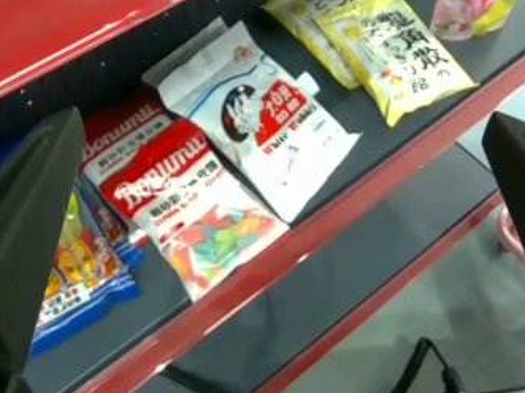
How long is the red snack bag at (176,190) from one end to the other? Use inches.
6.5 inches
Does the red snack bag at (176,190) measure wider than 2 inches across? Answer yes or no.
yes
